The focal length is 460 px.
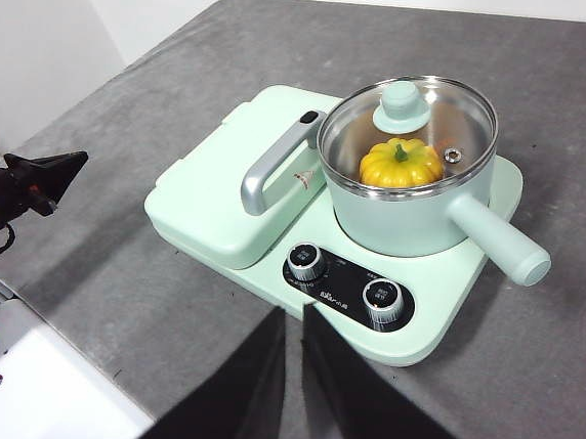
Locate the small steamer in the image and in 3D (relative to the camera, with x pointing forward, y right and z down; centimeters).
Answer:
(408, 222), at (39.5, 9.8, 0.3)

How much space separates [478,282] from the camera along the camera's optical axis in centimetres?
46.0

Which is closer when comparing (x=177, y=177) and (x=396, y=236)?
(x=396, y=236)

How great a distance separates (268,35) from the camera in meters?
0.916

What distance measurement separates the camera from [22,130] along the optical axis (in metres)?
1.476

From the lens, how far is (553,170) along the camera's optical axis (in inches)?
20.73

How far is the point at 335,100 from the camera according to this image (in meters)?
0.566

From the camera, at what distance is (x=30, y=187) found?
0.515 meters

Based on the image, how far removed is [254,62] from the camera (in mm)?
857

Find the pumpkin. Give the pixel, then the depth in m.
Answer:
(402,166), 0.438 m

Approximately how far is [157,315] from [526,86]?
0.564 metres

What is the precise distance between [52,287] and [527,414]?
0.551m

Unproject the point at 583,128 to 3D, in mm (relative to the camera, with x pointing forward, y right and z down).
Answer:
(556, 349, -110)

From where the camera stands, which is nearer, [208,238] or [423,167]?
[423,167]

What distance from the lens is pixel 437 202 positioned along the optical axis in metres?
0.376

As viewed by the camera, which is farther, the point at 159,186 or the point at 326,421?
the point at 159,186

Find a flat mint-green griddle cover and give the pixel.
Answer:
(221, 185)

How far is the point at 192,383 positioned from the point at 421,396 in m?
0.220

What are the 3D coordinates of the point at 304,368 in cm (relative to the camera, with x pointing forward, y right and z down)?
(11.5, 0.3, 3.7)

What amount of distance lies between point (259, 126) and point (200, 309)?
0.758ft

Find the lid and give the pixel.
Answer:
[408, 121]
